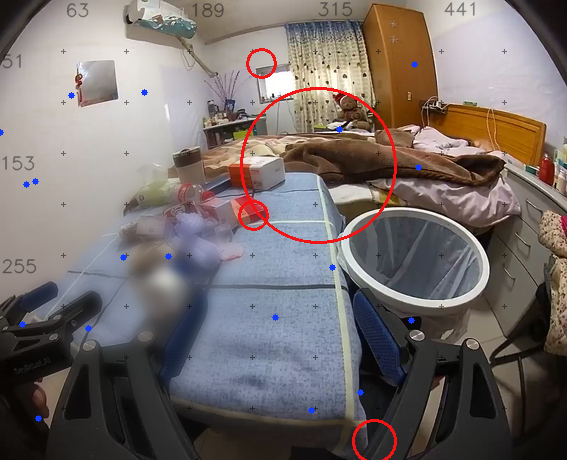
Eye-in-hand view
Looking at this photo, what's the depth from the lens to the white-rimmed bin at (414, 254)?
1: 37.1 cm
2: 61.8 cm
1
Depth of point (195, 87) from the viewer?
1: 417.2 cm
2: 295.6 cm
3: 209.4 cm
3
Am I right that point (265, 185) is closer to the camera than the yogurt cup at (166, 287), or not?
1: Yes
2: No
2
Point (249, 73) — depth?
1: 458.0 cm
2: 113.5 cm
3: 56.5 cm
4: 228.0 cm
4
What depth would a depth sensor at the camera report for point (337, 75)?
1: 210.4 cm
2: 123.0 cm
1
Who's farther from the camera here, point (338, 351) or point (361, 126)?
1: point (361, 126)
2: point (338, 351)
1
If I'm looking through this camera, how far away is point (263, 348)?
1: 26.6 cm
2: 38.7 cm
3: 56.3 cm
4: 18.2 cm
4
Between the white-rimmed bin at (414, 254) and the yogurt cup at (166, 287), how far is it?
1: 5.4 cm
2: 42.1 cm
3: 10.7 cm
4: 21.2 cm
2
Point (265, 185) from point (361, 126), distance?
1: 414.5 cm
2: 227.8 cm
2
